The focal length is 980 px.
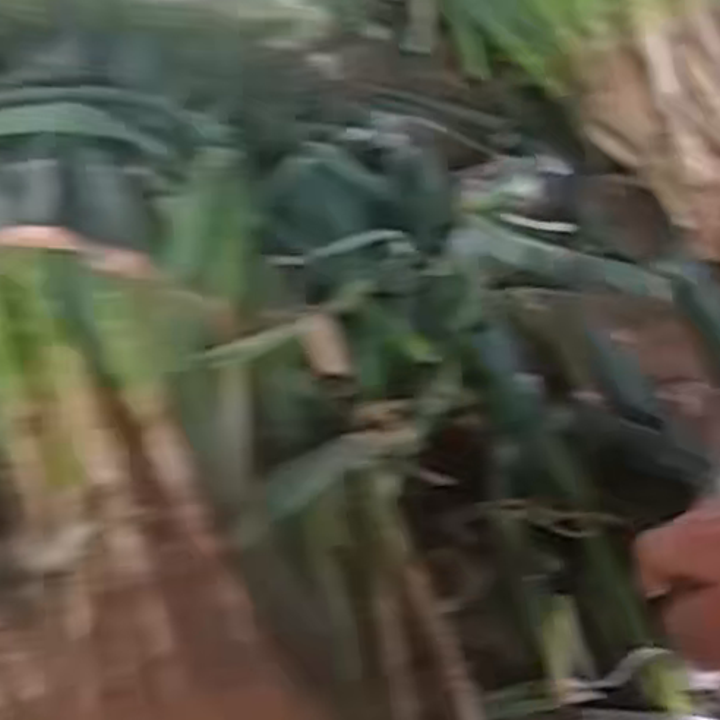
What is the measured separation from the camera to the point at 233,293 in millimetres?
1047

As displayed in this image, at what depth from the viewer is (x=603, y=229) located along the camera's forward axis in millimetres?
1249

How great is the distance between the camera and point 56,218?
3.512 ft

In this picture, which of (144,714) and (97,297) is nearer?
(144,714)

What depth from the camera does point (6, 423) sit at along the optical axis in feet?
3.134

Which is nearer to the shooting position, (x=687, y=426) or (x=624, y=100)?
(x=687, y=426)

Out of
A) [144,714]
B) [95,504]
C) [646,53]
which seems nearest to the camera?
[144,714]

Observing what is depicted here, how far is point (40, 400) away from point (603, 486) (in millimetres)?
542

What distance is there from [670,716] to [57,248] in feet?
2.391

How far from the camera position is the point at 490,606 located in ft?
3.034

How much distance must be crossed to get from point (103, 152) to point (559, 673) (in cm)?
72.2

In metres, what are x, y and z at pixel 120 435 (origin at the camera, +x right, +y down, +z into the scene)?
(-0.211, 0.068, 0.905)

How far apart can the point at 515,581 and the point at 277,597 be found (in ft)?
0.774

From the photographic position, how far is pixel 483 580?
37.00 inches

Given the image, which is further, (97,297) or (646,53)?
(646,53)

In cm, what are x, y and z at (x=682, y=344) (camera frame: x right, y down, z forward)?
(37.4, -1.8, 110.9)

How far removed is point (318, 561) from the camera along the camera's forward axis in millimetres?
890

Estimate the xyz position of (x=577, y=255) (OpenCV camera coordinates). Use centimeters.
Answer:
(27.0, -13.0, 120.1)

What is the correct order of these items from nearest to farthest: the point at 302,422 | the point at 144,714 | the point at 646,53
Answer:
1. the point at 144,714
2. the point at 302,422
3. the point at 646,53

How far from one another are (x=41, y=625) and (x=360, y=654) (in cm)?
25.6

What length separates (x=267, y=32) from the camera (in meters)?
1.540

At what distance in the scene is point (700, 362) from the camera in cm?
109.0

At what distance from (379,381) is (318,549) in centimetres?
23.0
